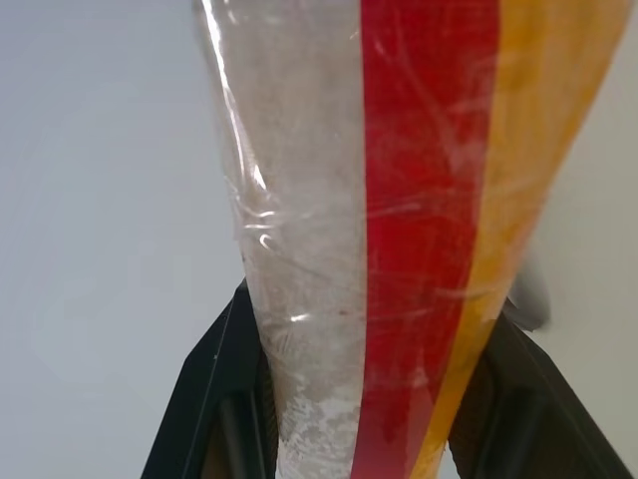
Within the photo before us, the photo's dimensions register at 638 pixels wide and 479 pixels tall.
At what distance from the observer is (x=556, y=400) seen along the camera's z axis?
0.06m

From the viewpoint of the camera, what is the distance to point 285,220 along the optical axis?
6.2 centimetres

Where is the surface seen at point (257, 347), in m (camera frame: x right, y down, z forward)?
(-0.011, 0.018, 0.066)

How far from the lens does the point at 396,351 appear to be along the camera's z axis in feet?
0.20

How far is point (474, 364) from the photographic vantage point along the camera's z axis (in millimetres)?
66

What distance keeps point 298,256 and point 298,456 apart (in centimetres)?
4.4

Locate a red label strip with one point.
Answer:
(420, 199)

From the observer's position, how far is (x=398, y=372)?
0.06 meters

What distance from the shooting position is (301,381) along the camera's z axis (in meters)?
0.07

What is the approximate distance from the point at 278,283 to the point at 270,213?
0.01m

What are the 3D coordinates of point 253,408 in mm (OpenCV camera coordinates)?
(-12, 28, 65)

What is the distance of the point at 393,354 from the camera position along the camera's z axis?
62 mm

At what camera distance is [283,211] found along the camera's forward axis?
62mm
